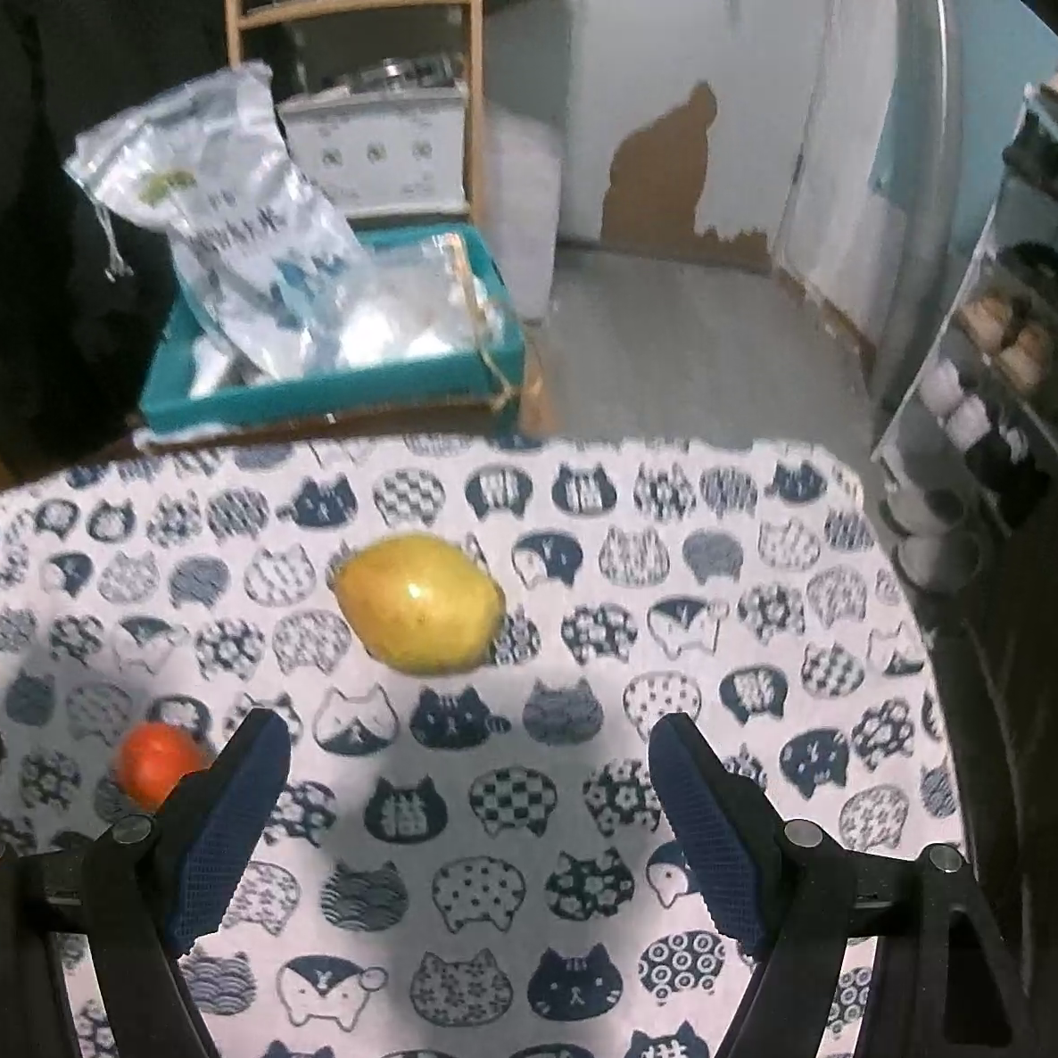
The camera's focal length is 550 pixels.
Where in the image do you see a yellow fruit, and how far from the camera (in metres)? column 418, row 615, 0.238 m
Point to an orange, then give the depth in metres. column 160, row 759, 0.210 m
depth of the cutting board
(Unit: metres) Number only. Not in the image
